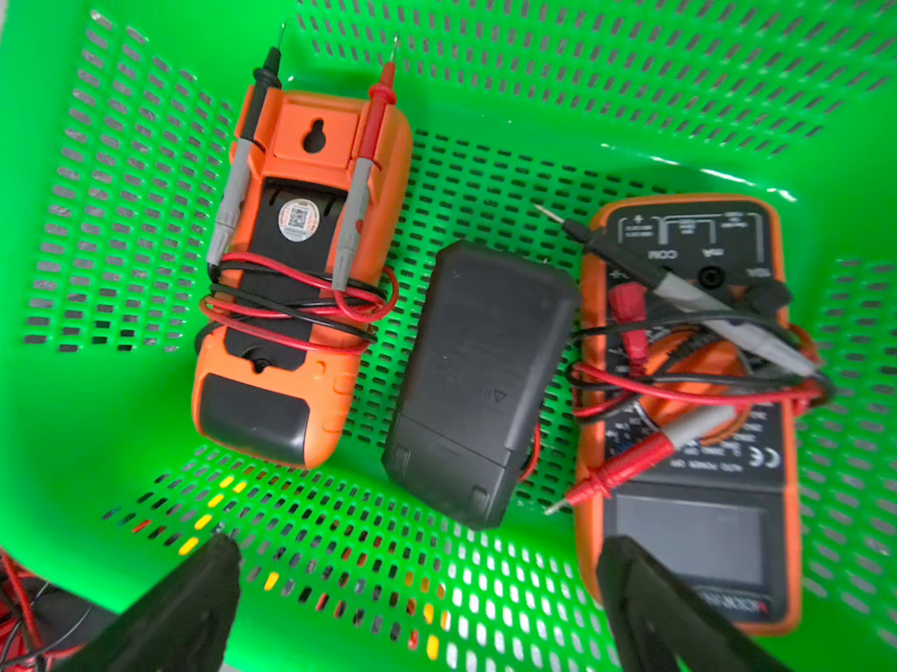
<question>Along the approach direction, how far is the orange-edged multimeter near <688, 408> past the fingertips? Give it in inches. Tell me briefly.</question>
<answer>The orange-edged multimeter near <688, 408>: 2.5 inches.</answer>
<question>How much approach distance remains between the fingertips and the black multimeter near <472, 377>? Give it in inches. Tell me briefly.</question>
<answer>3.2 inches forward.</answer>
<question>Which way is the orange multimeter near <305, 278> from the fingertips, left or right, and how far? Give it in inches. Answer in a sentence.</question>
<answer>My estimate is 2.2 inches left.</answer>
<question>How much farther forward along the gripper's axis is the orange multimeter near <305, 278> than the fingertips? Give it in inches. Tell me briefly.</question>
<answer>Approximately 3.8 inches.</answer>
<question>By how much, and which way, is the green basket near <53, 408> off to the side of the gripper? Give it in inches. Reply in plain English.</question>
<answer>6.2 inches left to line up with the green basket near <53, 408>.</answer>
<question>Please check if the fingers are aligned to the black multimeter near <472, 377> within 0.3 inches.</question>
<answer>No</answer>
